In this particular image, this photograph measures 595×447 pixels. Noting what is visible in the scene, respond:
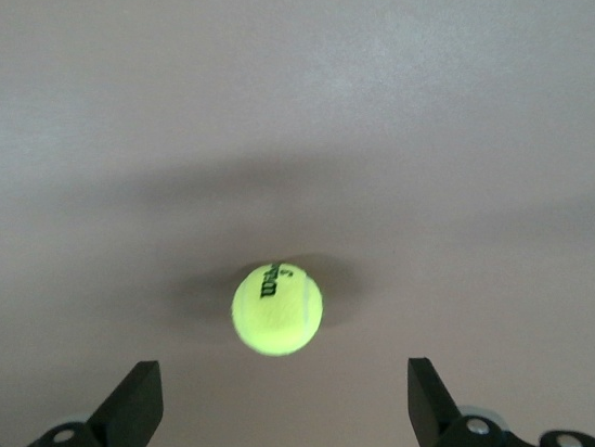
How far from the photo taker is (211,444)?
1.305 feet

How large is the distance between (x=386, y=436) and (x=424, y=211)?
215 mm

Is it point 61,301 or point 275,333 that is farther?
point 61,301

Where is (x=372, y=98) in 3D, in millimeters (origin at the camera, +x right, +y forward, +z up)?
(56, 308, 93)

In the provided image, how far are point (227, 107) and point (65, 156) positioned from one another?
13.5cm

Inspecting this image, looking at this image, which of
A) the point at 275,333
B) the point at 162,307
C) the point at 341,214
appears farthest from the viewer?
the point at 162,307

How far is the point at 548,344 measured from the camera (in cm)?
35.2

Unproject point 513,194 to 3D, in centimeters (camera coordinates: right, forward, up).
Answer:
(16.9, 32.1, 2.3)

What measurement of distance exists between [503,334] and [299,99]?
26.0 cm

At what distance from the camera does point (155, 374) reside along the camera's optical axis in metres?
0.147

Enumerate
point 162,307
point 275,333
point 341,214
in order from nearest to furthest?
point 275,333
point 341,214
point 162,307

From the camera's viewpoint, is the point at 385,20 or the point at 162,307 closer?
the point at 385,20

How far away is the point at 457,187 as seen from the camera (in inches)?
12.66

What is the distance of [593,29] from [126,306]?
0.421m

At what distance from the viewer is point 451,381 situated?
0.367 m

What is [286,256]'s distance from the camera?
345 mm

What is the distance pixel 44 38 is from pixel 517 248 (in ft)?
1.301

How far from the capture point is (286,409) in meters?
0.383

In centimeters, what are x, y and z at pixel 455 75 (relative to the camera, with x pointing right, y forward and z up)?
(11.6, 30.0, 10.9)

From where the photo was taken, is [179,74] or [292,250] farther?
[292,250]

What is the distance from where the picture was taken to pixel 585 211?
0.320m

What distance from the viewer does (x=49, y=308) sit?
369 millimetres

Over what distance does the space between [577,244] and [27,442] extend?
1.709 feet
